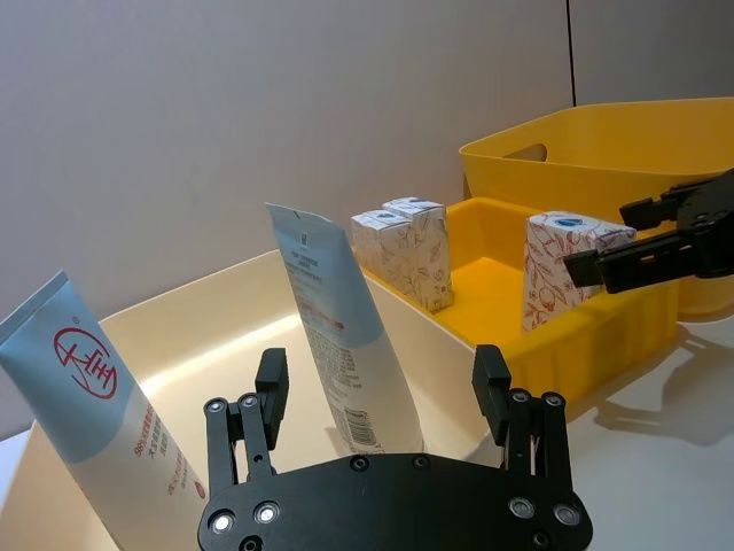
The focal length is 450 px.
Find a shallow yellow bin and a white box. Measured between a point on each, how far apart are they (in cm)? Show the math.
Shallow yellow bin: pixel (510, 165), depth ≈ 42.6 cm
White box: pixel (431, 274), depth ≈ 41.1 cm
Offset across the image ≈ 12.9 cm
Depth offset = 42.6 - 41.1 = 1.5 cm
Distance = √(offset across the image² + depth offset²) = √(12.9² + 1.5²) = 13.0 cm
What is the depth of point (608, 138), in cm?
54.5
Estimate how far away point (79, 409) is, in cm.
18.6
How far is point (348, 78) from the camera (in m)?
0.455
